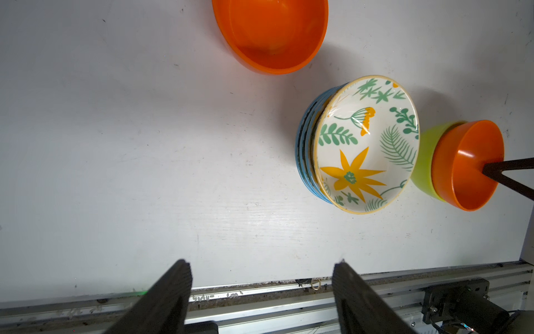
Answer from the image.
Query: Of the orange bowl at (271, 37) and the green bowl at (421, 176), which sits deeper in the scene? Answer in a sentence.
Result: The green bowl is more distant.
